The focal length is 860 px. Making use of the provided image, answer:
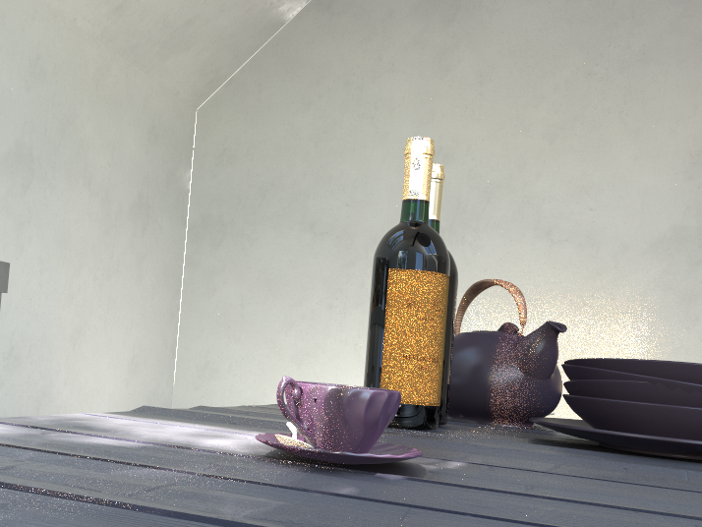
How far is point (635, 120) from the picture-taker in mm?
4656

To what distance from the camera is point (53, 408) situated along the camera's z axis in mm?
3919

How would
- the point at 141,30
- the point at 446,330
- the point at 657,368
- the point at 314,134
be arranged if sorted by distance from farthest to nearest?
the point at 314,134, the point at 141,30, the point at 446,330, the point at 657,368

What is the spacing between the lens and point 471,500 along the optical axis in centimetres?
47

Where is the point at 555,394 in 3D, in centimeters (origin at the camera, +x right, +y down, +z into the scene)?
(30, 20, 133)

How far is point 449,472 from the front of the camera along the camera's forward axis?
1.98ft

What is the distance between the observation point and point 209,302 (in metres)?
5.14

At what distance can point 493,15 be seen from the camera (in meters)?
4.93

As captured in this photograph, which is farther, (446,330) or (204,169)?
(204,169)

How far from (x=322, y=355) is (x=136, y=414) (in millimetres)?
4082

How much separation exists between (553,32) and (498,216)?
1.01 meters

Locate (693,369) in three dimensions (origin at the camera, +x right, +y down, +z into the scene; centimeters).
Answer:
(35, 11, 93)

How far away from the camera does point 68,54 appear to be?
157 inches

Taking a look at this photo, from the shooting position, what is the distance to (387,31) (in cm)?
507

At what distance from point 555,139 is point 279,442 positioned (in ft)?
14.3

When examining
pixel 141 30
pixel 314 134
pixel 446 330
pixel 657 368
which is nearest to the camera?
pixel 657 368

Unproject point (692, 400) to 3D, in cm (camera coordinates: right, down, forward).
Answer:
(35, 14, 94)

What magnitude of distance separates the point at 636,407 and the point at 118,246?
3.84 meters

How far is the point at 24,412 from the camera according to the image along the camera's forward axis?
370 cm

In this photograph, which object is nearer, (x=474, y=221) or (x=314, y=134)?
(x=474, y=221)

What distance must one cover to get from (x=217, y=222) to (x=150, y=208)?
1.68ft

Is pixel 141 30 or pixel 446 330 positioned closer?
pixel 446 330

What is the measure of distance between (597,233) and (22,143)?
287cm
